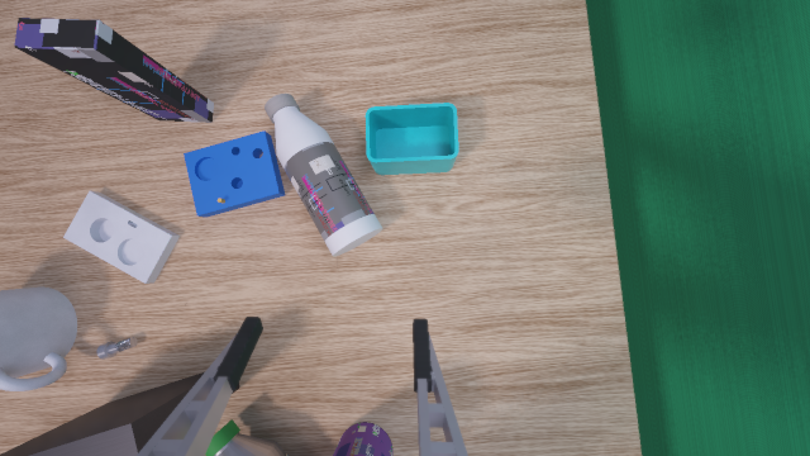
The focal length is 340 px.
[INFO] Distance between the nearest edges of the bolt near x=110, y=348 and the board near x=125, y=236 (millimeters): 55
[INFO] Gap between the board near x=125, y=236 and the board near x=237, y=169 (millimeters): 33
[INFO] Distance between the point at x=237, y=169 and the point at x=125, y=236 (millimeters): 133
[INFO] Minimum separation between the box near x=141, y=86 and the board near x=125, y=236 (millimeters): 96
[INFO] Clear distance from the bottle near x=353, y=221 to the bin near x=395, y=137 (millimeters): 21
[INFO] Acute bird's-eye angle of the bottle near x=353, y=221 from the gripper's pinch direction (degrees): 59
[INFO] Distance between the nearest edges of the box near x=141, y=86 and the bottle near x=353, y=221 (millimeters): 70
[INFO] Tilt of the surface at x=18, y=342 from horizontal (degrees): 90
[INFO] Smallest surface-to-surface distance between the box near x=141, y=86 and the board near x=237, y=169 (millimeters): 31
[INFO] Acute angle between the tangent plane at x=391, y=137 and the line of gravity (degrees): 90
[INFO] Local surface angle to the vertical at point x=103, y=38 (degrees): 2
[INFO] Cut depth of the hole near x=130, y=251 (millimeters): 5
